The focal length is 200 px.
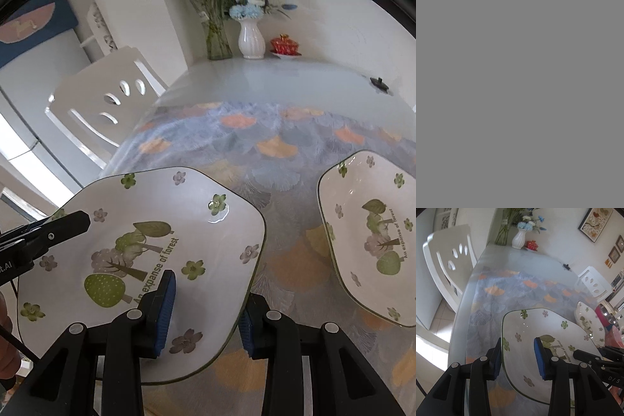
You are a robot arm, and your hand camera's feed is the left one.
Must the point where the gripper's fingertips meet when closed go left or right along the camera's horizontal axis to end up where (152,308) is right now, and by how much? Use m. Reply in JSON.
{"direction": "left", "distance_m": 0.020}

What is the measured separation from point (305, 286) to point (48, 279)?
22.1 cm

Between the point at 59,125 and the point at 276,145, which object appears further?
the point at 59,125

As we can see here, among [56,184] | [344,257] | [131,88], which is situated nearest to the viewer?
[344,257]

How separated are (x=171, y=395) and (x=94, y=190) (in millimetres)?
210

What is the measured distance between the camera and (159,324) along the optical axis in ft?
0.225

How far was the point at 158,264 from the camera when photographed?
0.441ft

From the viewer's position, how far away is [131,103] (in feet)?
1.473

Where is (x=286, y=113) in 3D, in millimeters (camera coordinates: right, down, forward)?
(137, -169, 297)

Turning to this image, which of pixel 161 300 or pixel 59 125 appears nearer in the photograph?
pixel 161 300

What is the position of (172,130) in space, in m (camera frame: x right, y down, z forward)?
(-0.060, -0.134, 0.318)

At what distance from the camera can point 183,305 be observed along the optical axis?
0.110 m

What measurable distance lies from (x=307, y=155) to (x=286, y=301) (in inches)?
7.24

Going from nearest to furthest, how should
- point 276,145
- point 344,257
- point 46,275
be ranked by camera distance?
point 46,275
point 344,257
point 276,145

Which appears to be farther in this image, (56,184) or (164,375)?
(56,184)

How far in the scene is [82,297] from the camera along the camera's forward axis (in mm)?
118

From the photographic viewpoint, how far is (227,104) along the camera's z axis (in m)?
0.341

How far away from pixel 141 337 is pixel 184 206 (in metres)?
0.109

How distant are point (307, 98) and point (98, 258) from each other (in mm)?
442

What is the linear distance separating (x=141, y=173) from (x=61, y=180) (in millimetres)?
811

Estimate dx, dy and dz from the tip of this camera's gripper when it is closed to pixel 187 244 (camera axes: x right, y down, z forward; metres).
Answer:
(-0.010, -0.022, 0.015)

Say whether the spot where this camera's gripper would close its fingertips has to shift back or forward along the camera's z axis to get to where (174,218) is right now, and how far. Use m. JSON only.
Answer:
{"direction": "forward", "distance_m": 0.030}

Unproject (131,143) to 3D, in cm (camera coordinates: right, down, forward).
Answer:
(-13.6, -11.9, 32.6)

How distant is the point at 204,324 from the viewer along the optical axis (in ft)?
0.297

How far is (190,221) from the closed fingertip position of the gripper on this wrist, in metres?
0.047

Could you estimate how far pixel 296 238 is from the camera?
0.174m

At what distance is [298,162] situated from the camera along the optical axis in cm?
22.8
